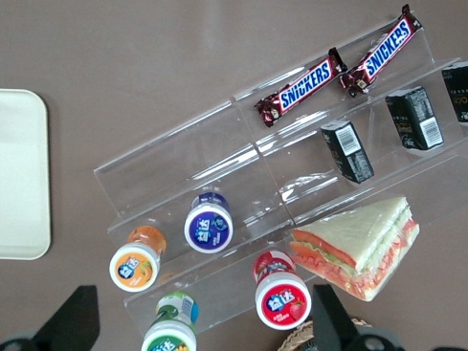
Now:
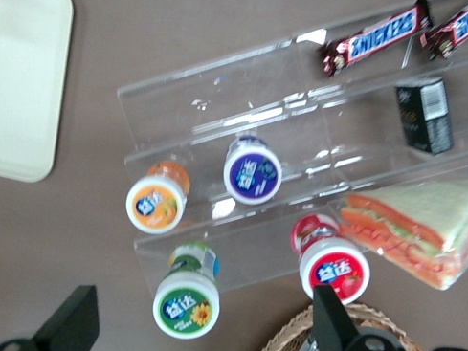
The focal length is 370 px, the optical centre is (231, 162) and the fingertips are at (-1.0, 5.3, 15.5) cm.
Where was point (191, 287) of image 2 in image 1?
[169, 334]
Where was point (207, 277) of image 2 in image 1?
[182, 323]
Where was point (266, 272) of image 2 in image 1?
[239, 306]
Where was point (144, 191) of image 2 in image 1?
[123, 259]
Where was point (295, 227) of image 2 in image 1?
[254, 265]
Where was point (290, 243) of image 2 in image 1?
[253, 279]
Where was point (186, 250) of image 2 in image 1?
[166, 300]
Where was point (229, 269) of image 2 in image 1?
[207, 309]
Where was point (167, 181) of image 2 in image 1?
[140, 247]
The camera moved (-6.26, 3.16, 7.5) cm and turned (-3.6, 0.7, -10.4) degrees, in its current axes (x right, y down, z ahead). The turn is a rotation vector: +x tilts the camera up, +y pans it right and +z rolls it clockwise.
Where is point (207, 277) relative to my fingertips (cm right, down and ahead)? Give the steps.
Match in image 1: (182, 323)
Lens distortion: small
Without the rotation = (182, 323) rotated by (3.6, -0.7, 10.4) degrees = (153, 285)
Shift in x = 153 - 207 = -54 px
Pixels from centre = 153 - 231 = -78 px
Depth = (focal length · move right - pixels from centre · move ahead) / shift = (370 · (-6.26) - (-78) · 7.5) / (-54) = (-2316.2 - (-585)) / (-54) = -1731.2 / (-54) = 32.1 cm
Right of the camera = (x - centre x) · depth / focal length = (207 - 231) · 32.1 / 370 = -2.1 cm
Down from the camera = (y - centre y) · depth / focal length = (277 - 162) · 32.1 / 370 = 10.0 cm
Offset = (right, down, depth) - fingertips = (-2.1, 10.0, 32.1) - (-1.0, 5.3, 15.5) = (-1.1, 4.7, 16.6) cm
Is that point where the fingertips would close? no
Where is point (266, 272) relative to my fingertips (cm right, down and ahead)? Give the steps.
Match in image 1: (239, 306)
Lens distortion: small
Without the rotation = (239, 306) rotated by (3.6, -0.7, 10.4) degrees = (211, 279)
Shift in x = 211 - 266 = -55 px
Pixels from centre = 211 - 231 = -20 px
Depth = (focal length · move right - pixels from centre · move ahead) / shift = (370 · (-6.26) - (-20) · 7.5) / (-55) = (-2316.2 - (-150)) / (-55) = -2166.2 / (-55) = 39.4 cm
Right of the camera = (x - centre x) · depth / focal length = (266 - 231) · 39.4 / 370 = 3.7 cm
Down from the camera = (y - centre y) · depth / focal length = (272 - 162) · 39.4 / 370 = 11.7 cm
Offset = (right, down, depth) - fingertips = (3.7, 11.7, 39.4) - (-1.0, 5.3, 15.5) = (4.7, 6.4, 23.9) cm
Is that point where the fingertips would close? no
